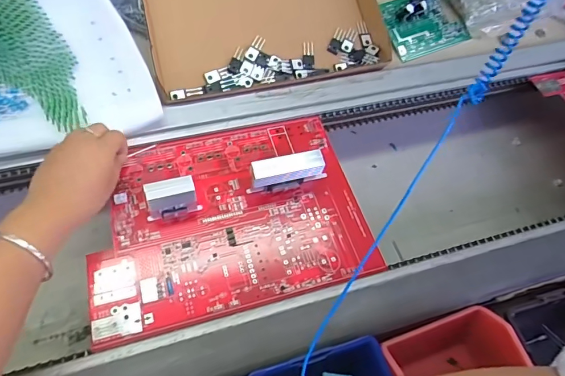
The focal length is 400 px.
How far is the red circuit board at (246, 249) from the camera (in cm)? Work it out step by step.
Opposite edges: (86, 269), (353, 193)
Physical span ≈ 28.1 cm
Span in the image = √((353 - 86)² + (269 - 193)²) = 278 px
Distance = focal length × physical span / span in the image = 400 × 28.1 / 278 = 40.4 cm
